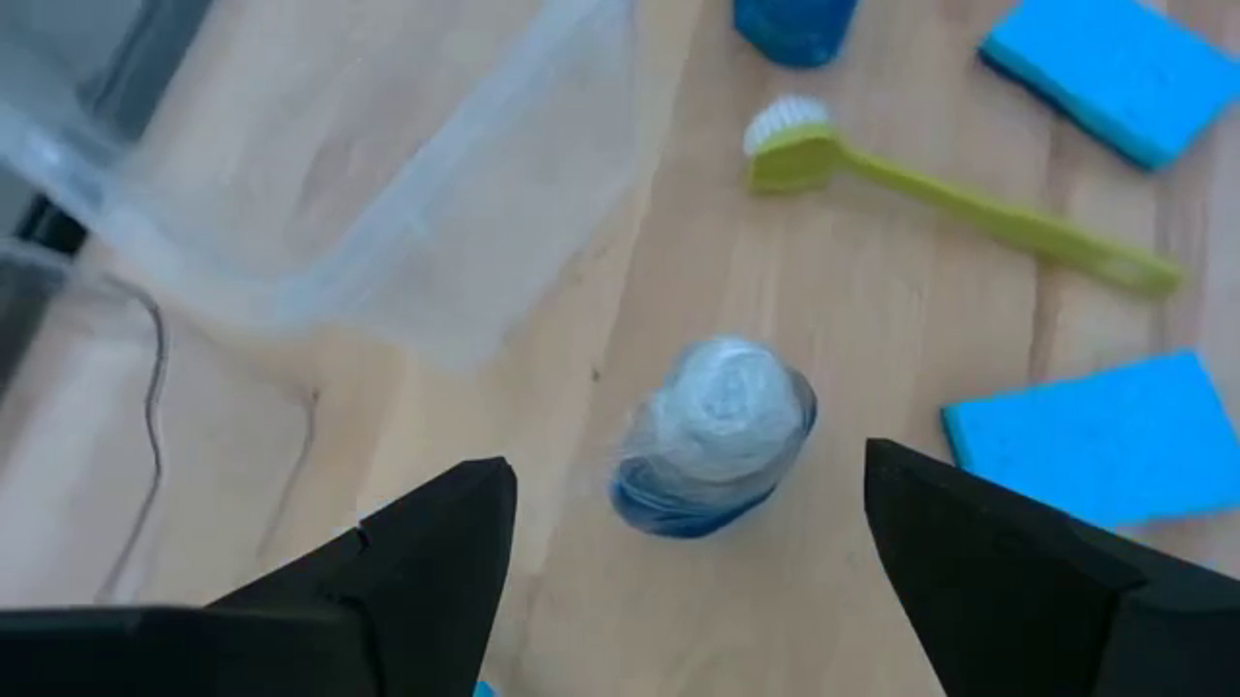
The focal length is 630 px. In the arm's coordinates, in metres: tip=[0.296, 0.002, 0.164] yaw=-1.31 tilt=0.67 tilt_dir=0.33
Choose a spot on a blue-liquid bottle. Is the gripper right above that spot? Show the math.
Blue-liquid bottle: at (795, 30)
Spot straight below the gripper: (680, 481)
Error right in the picture ≈ 0.068 m
Error up in the picture ≈ 0.238 m
Picture right, in the arm's axes = (cos(yaw), sin(yaw)) = (cos(-1.31), sin(-1.31)) = (0.258, -0.966)
Picture up, in the arm's axes = (-sin(yaw), cos(yaw)) = (0.966, 0.258)
Move = error right × picture right + error up × picture up = 0.068 × (0.258, -0.966) + 0.238 × (0.966, 0.258) = (0.247, -0.004) m
Target = tip + move = (0.296, 0.002) + (0.247, -0.004) = (0.543, -0.002) m
Distance to move = √(0.247² + (-0.004)²) = 0.247 m
Lined up (within 0.02 m)? 0.247 ≥ 0.02, so no
